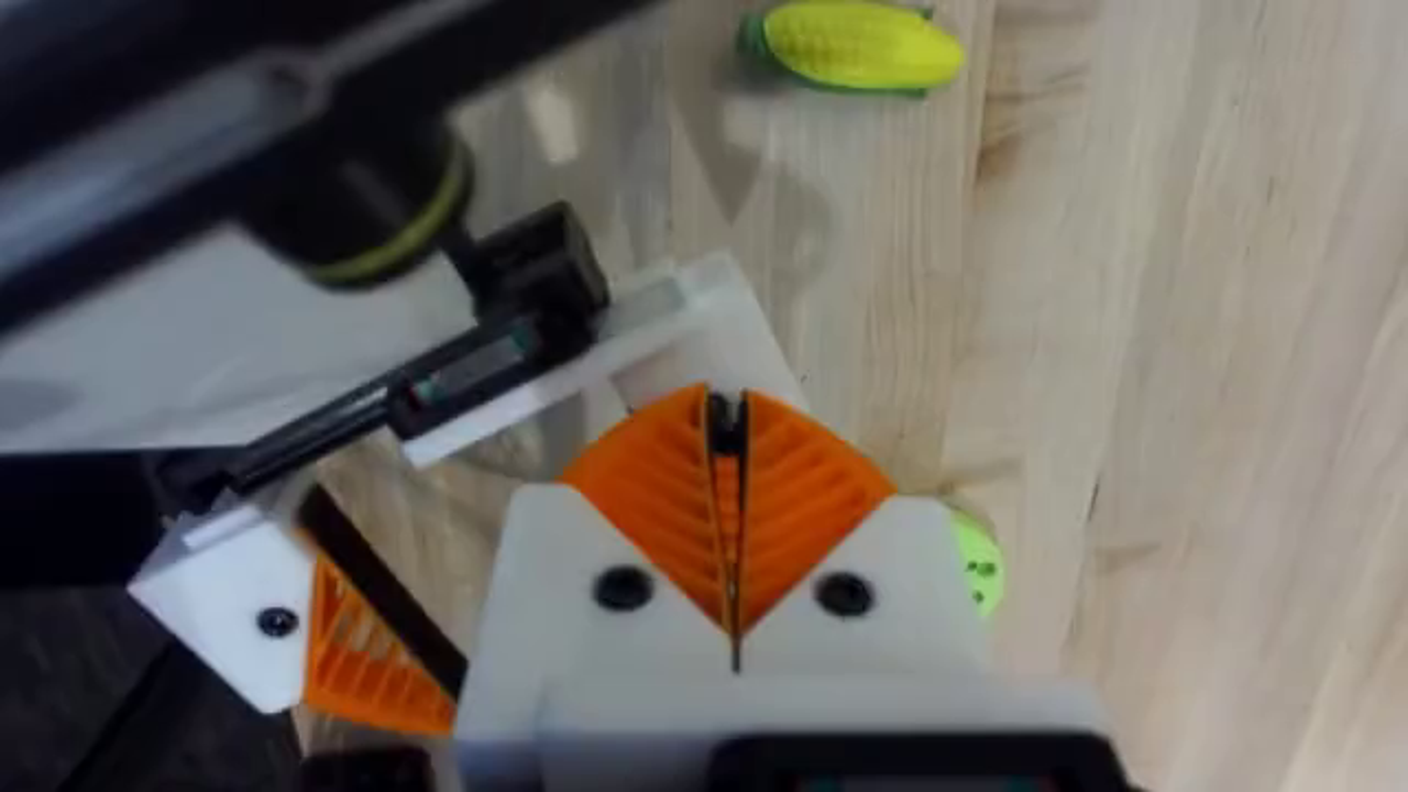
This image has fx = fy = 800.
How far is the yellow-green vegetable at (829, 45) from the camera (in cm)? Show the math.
Real size ≈ 8.9 cm
Edges: (735, 41), (962, 51)
Apparent size = √((962 − 735)² + (51 − 41)²) = 227 px
Depth = focal length × real size / apparent size = 800 × 8.9 / 227 = 31.4 cm
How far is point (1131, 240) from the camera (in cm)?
37.8
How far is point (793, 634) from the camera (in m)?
0.129
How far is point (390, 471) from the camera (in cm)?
39.0
